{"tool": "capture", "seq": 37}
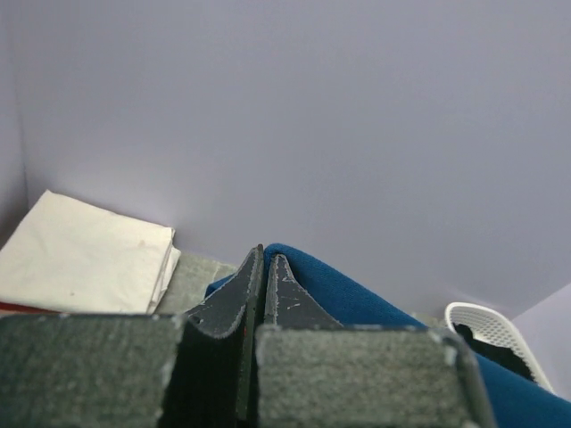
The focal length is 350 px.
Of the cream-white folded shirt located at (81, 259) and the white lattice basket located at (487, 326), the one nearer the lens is the cream-white folded shirt.
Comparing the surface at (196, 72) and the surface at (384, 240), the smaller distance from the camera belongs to the surface at (196, 72).
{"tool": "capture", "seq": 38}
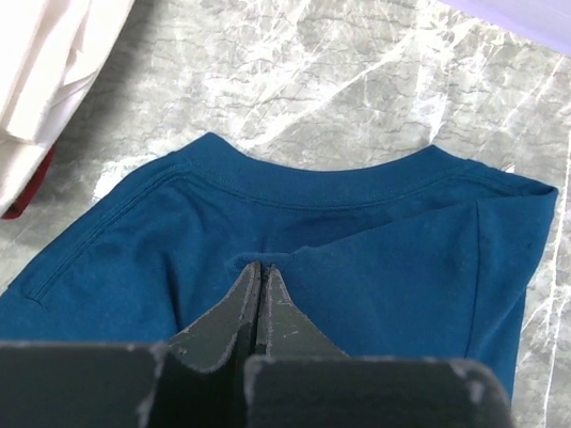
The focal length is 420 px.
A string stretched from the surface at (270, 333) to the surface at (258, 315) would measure 1.7 centimetres.
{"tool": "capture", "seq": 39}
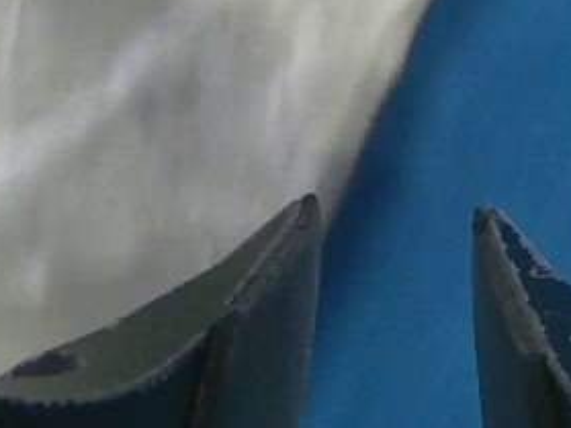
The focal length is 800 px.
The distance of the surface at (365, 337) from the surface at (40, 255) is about 7.9 centimetres.
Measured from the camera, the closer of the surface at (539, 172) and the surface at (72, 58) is the surface at (72, 58).
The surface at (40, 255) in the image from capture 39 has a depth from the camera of 17.1 centimetres.
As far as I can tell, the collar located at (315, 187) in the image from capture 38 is 25.7 centimetres from the camera.
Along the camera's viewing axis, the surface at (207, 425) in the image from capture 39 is 8.1 centimetres out.
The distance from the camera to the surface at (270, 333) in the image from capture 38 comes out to 8.5 centimetres.
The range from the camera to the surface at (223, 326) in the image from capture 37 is 7.1 centimetres.
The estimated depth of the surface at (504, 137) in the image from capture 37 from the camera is 57.4 centimetres.
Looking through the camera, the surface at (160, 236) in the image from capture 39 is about 17.9 centimetres away.
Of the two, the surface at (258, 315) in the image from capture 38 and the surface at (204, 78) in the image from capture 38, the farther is the surface at (204, 78) in the image from capture 38.
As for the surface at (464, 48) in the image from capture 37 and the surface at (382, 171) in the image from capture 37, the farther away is the surface at (382, 171) in the image from capture 37.
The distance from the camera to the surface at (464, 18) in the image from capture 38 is 27.8 centimetres.
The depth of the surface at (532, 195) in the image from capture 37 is 65.5 centimetres.
